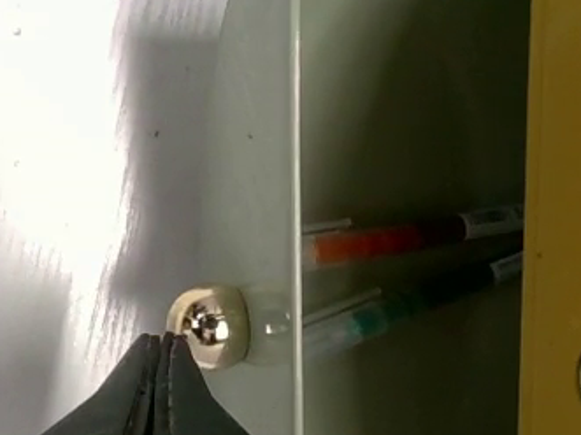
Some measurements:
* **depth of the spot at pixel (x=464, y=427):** 25.4 centimetres.
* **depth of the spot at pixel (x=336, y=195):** 23.2 centimetres.
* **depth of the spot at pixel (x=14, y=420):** 21.0 centimetres.
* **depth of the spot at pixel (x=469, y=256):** 25.5 centimetres.
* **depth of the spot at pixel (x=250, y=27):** 17.0 centimetres.
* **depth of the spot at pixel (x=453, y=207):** 24.9 centimetres.
